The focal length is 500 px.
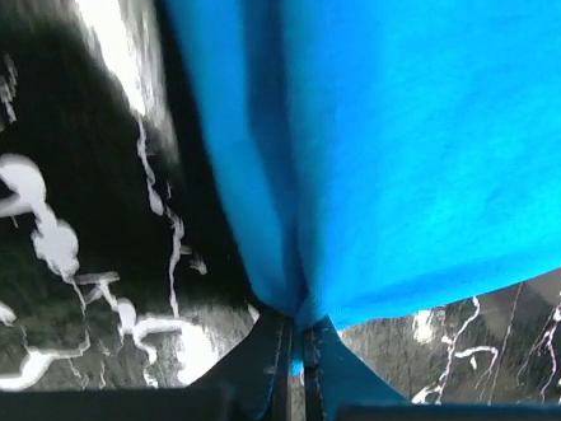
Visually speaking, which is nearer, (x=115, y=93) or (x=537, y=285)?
(x=115, y=93)

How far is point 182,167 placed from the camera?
117mm

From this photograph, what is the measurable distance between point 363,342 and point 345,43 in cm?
11.2

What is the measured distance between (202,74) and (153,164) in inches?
0.89

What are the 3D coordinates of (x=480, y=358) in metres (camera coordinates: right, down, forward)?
(0.099, 0.073, 0.235)

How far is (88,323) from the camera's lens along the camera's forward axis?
0.12 metres

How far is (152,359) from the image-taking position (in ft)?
0.45

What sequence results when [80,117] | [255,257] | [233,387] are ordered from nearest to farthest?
[233,387] → [80,117] → [255,257]

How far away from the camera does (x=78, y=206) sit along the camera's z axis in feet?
0.36

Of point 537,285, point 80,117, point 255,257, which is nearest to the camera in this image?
point 80,117

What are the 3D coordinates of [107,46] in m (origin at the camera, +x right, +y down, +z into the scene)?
(-0.033, -0.031, 0.099)

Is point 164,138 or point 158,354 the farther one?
point 158,354

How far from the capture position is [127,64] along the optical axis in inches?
4.01

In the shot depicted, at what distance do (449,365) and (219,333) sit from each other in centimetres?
13.0

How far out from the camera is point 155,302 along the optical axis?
0.422 feet

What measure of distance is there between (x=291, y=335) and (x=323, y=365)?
0.03 metres

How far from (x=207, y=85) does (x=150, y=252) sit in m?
0.04

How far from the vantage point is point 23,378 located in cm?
11.9

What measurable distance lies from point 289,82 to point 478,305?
14.8 centimetres

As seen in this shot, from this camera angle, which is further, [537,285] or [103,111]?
[537,285]

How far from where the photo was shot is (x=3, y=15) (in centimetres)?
8.9

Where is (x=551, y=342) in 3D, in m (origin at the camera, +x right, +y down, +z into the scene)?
(0.157, 0.076, 0.273)

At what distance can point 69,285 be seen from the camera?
4.53 inches
